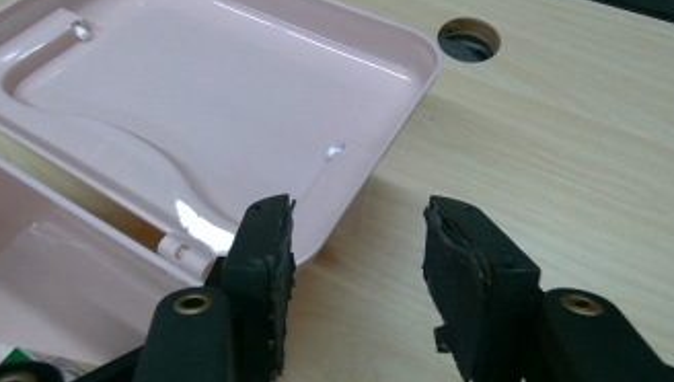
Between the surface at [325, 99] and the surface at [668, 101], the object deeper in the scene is the surface at [668, 101].
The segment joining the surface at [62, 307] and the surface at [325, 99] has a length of 21 cm.
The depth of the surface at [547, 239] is 28 cm.
